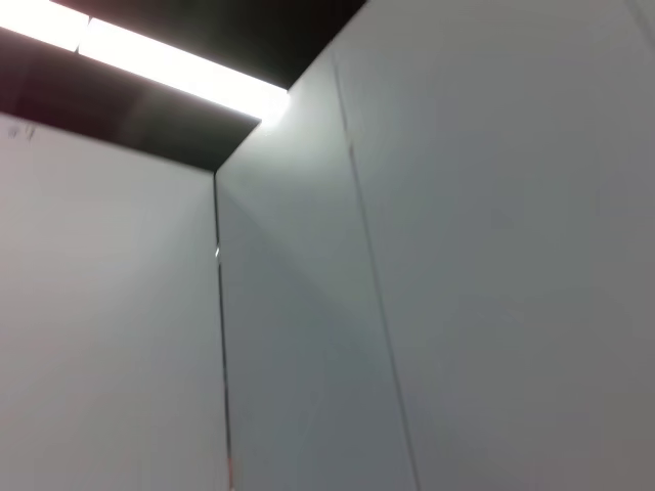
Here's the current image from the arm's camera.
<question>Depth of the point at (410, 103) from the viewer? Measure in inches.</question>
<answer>28.8 inches</answer>
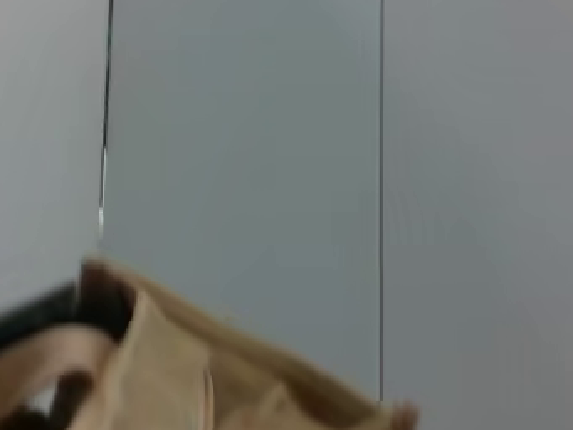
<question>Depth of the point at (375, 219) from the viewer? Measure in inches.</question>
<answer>33.5 inches</answer>
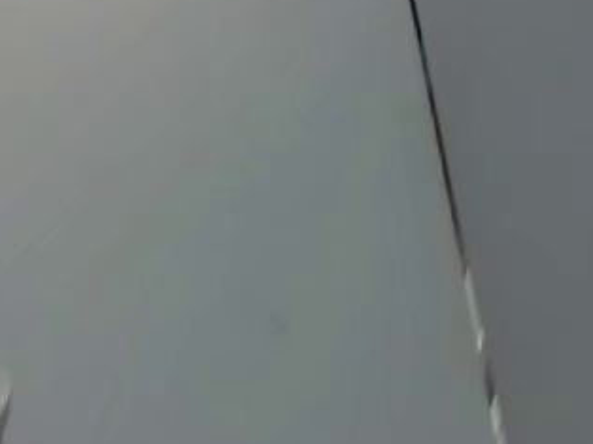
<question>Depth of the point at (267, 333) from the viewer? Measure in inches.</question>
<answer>34.4 inches</answer>
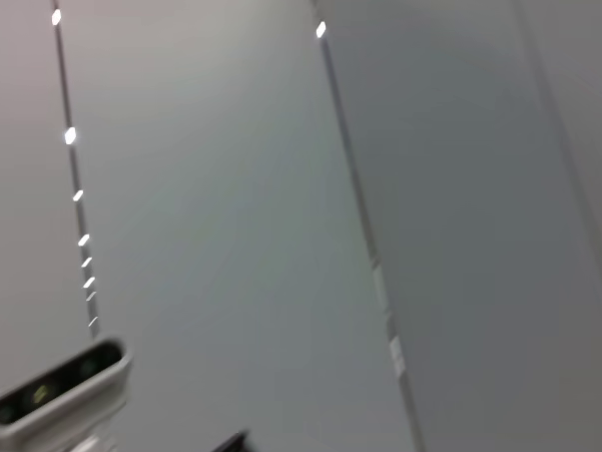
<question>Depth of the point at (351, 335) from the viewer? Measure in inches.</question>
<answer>35.4 inches</answer>
